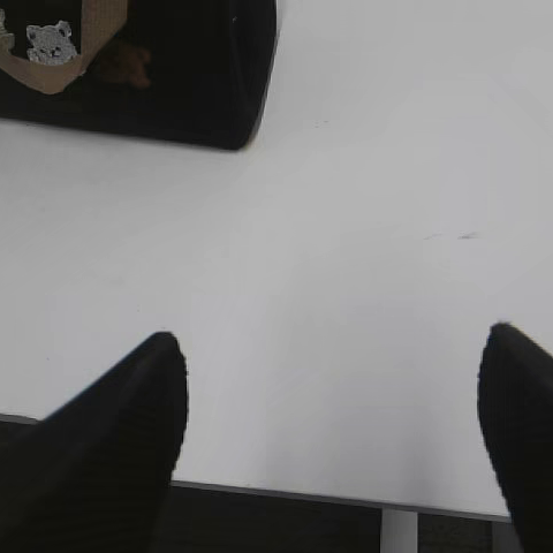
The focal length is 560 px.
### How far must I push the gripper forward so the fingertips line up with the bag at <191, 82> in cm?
28.0

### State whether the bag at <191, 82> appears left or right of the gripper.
left

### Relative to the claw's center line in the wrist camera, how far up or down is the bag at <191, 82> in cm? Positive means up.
2.4

